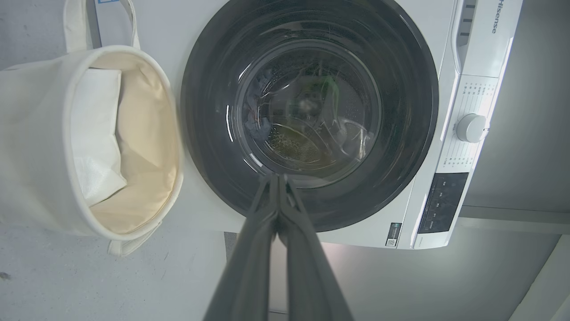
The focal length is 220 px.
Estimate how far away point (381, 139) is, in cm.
42.2
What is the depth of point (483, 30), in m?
0.369
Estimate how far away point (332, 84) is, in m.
0.437
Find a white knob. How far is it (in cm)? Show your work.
Position in the image: (470, 128)
Opposite edges: (467, 141), (473, 113)
Apparent size = √((473 - 467)² + (141 - 113)²) = 29 px
Actual size ≈ 5.7 cm
Depth = focal length × actual size / apparent size = 220 × 5.7 / 29 = 43.2 cm
